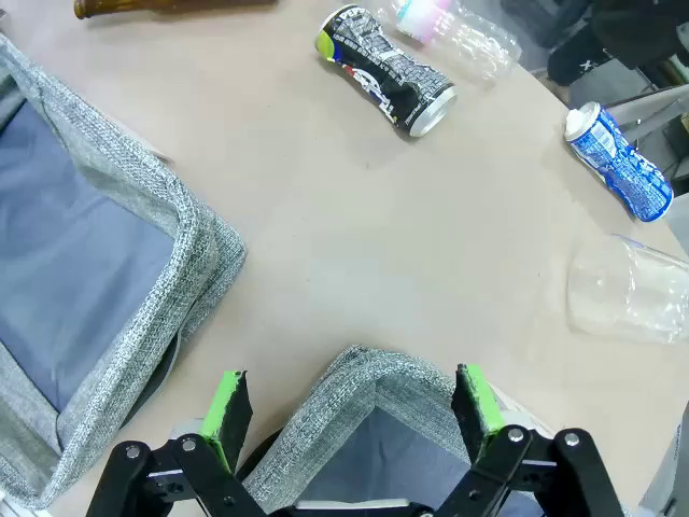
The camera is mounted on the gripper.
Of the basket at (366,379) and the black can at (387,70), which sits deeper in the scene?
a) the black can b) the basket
a)
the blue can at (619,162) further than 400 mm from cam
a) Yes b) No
b)
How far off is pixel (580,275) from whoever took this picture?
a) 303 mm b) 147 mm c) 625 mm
a)
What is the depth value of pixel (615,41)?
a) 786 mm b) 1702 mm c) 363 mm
a)
